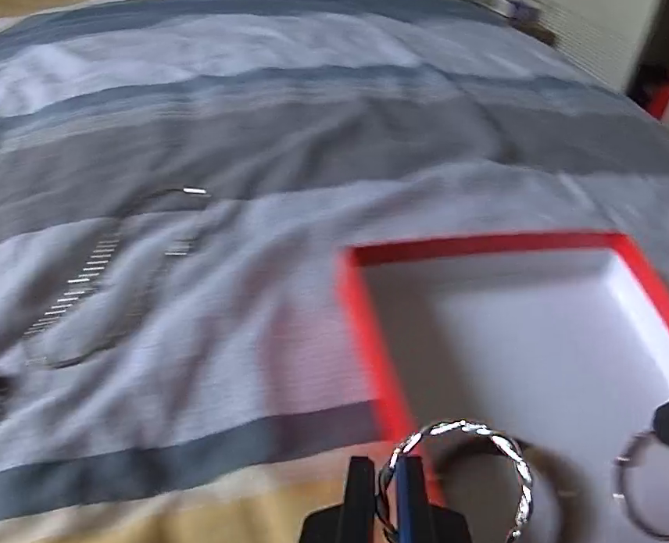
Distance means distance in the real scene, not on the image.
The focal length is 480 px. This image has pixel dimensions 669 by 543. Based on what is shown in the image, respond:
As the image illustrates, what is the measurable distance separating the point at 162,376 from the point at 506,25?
1.01 m

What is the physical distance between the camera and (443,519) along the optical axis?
0.09 m

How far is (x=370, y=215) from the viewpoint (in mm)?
332

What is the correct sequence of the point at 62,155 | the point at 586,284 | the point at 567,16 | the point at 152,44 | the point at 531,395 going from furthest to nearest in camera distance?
the point at 567,16 > the point at 152,44 > the point at 62,155 > the point at 586,284 > the point at 531,395

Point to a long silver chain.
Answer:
(91, 277)

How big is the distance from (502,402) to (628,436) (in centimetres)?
8.3

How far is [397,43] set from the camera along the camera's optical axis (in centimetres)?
65.7

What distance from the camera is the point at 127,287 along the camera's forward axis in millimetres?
272

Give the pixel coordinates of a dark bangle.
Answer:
(558, 491)

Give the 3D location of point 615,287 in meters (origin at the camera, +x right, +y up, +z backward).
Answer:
(0.202, -0.006, -0.305)

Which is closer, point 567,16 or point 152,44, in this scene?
point 152,44

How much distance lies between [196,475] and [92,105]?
17.16 inches

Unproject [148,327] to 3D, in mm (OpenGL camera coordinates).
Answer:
(-104, -28, -252)

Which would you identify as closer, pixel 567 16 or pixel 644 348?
pixel 644 348

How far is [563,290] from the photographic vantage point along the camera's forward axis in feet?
0.98

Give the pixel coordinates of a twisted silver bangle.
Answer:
(520,465)

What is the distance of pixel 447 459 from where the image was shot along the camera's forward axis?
0.21 m

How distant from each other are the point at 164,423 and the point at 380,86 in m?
0.43

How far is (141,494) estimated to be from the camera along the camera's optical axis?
0.18 meters

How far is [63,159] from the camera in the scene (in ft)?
1.22
